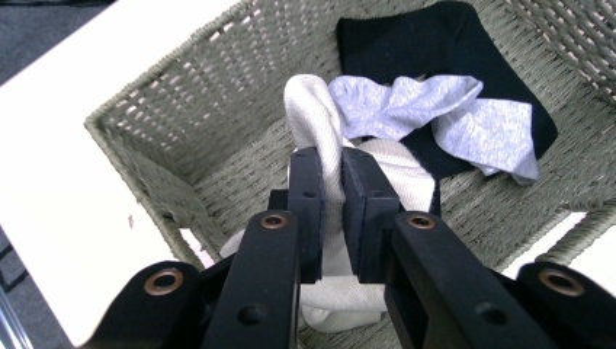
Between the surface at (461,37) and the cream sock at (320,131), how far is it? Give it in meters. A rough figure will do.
approx. 0.28 m
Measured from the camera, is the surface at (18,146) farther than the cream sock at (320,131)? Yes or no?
yes
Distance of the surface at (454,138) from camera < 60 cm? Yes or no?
yes
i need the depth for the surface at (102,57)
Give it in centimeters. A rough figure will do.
approx. 35 cm
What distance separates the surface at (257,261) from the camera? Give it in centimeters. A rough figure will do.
approx. 6 cm
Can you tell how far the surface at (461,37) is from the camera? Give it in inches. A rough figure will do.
approx. 12 in
